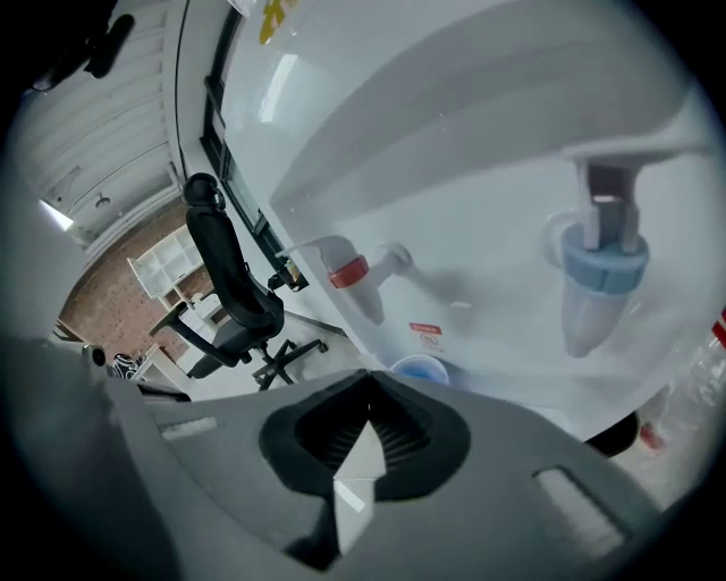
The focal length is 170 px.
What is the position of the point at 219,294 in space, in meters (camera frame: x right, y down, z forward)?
(-0.637, 0.032, 0.616)

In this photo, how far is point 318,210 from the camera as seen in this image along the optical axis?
127 millimetres

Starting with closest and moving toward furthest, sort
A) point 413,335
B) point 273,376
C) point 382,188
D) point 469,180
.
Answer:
point 469,180, point 382,188, point 413,335, point 273,376

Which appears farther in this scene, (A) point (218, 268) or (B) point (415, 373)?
(A) point (218, 268)

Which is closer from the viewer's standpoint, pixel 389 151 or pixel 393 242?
pixel 389 151

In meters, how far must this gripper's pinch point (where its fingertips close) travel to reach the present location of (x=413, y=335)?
0.09

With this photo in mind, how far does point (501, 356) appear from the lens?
113 mm

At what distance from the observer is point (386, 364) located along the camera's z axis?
0.722 ft

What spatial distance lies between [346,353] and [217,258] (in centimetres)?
86.8

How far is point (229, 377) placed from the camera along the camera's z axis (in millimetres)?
1384

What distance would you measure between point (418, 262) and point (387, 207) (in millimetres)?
42

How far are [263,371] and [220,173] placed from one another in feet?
6.89

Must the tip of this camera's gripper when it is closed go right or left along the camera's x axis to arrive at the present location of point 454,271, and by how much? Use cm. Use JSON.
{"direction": "right", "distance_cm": 6.2}

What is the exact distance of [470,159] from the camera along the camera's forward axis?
5.7 centimetres

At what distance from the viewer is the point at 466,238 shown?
0.08m

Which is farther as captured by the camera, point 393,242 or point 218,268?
point 218,268

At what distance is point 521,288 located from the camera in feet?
0.25

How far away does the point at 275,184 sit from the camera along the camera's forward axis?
0.346 feet

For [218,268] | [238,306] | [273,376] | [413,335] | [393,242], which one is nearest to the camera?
[393,242]

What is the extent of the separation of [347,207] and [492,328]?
0.14m

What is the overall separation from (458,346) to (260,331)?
2.859 feet

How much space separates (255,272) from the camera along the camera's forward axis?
6.171ft

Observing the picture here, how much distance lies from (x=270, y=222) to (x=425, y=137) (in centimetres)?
14.7

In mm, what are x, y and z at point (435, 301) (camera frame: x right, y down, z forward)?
(53, 11, 127)

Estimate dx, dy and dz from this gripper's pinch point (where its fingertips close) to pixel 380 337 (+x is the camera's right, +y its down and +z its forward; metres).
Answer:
(0.024, 0.006, 0.091)

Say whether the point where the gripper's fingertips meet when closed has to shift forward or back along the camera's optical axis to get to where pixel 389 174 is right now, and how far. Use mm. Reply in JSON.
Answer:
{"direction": "back", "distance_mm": 24}

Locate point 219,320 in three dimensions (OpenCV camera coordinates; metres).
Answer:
(-2.299, 0.524, 2.199)
